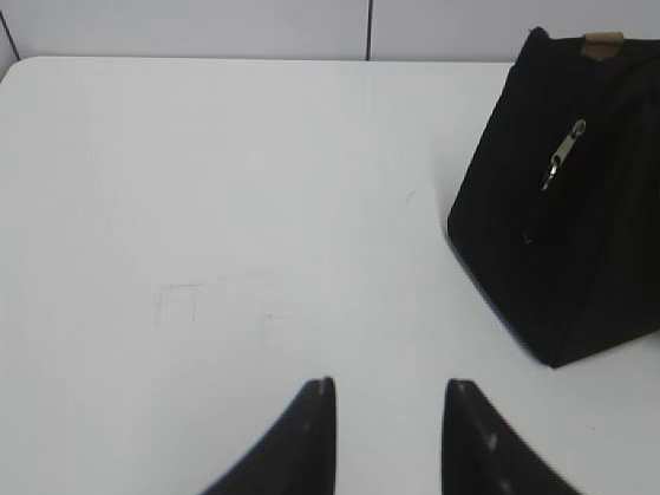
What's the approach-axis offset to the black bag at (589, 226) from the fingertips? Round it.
9 inches

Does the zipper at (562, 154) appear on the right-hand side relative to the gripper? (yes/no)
Yes

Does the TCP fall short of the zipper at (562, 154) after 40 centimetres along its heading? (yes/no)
No

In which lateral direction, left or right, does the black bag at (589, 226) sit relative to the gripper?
Right

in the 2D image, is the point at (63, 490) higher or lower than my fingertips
Lower

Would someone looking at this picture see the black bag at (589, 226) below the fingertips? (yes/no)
No

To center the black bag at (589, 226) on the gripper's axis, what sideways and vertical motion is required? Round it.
5 inches to the right, then 1 inch down

